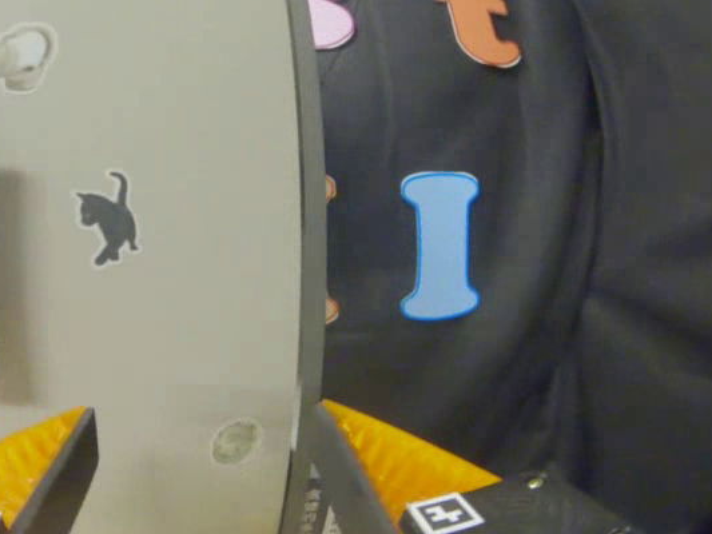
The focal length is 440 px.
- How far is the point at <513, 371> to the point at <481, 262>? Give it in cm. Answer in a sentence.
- Taking depth into account, the point at <513, 371> and the point at <481, 262> are 30.7 cm apart.
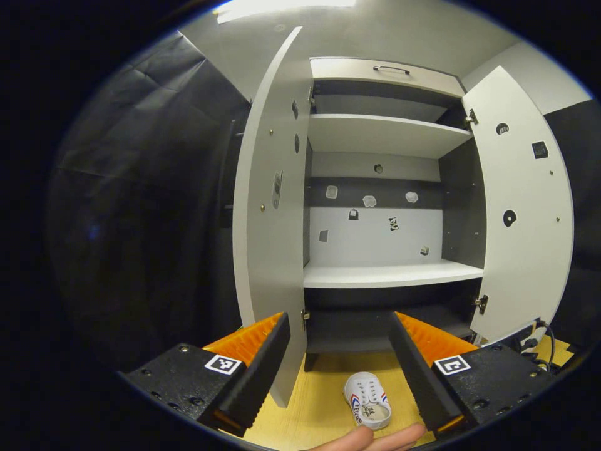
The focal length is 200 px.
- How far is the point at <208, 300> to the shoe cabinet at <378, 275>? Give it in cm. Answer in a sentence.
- Taking depth into account, the point at <208, 300> and the shoe cabinet at <378, 275> are 70.6 cm apart.
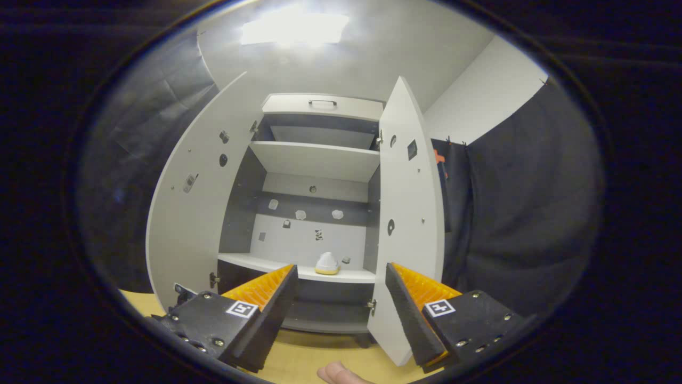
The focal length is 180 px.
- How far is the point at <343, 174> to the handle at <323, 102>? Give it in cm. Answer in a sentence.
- Taking depth into account, the point at <343, 174> and the handle at <323, 102> are 38.6 cm apart.
